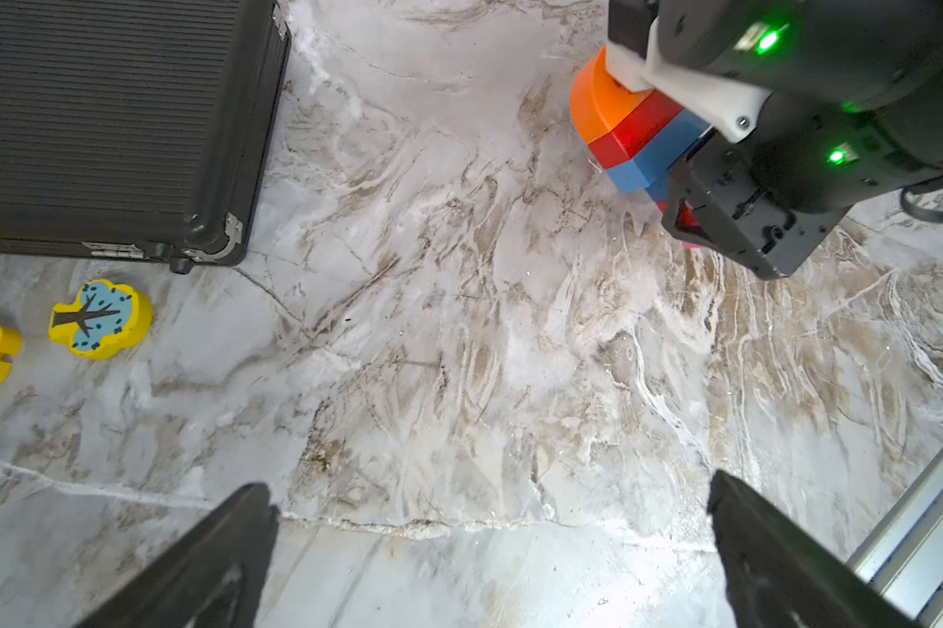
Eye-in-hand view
[request] how far is the black case located at [76, 86] off the gripper centerline, left or right?
[reply] Left 11.0 in.
[request] How far forward must the end effector still travel before its fingertips draw level with the black case located at [76, 86]?
[reply] 9.8 in.
[request] For the gripper to line up with the black case located at [76, 86], what vertical move in the gripper's frame is needed?
[reply] Up 1.8 in.
